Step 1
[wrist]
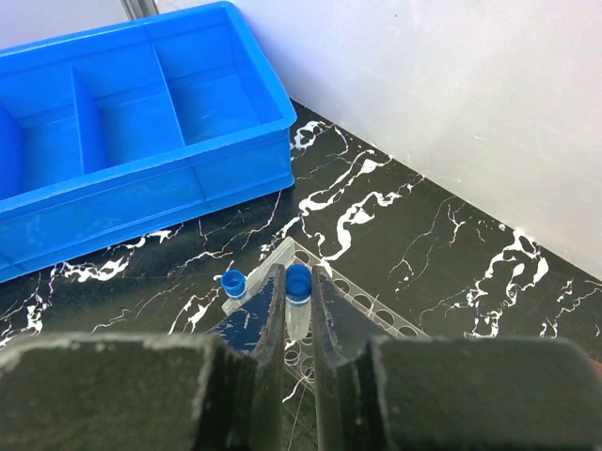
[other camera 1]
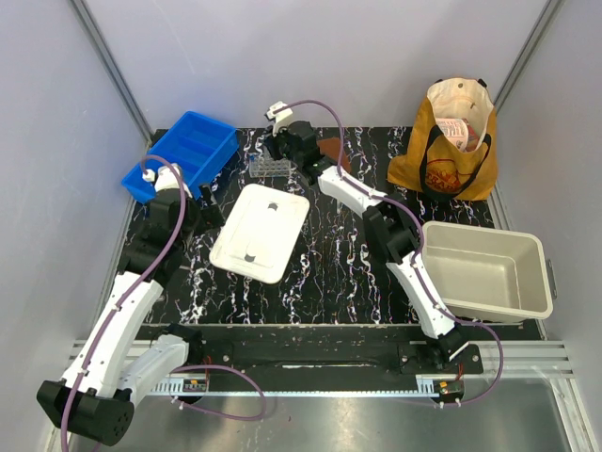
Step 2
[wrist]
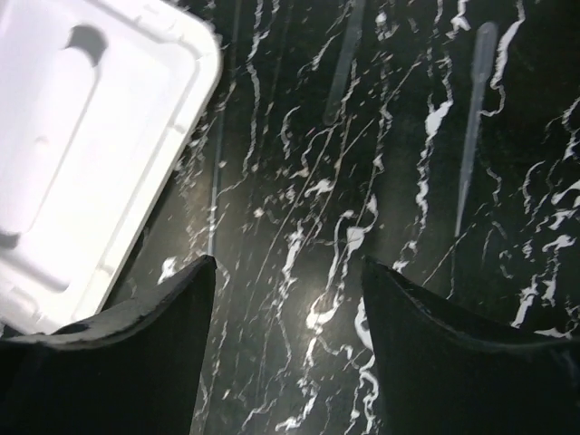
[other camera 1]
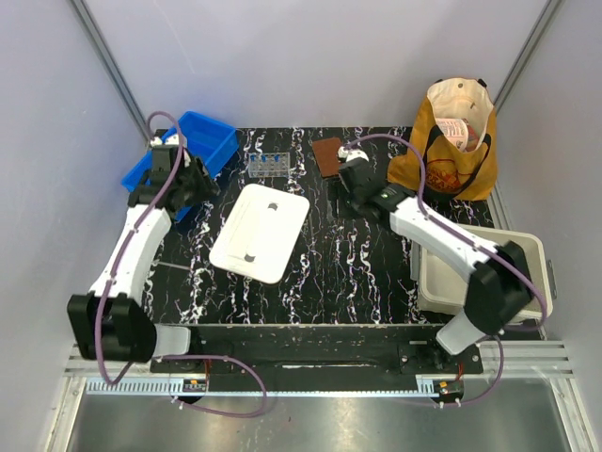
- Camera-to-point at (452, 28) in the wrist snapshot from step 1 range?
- 247 millimetres
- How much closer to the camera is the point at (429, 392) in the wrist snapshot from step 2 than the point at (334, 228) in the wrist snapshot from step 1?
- 257 millimetres
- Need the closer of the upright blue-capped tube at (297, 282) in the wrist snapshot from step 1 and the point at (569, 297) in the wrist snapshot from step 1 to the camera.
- the upright blue-capped tube at (297, 282) in the wrist snapshot from step 1
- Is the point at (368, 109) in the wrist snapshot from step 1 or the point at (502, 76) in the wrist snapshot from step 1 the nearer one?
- the point at (502, 76) in the wrist snapshot from step 1
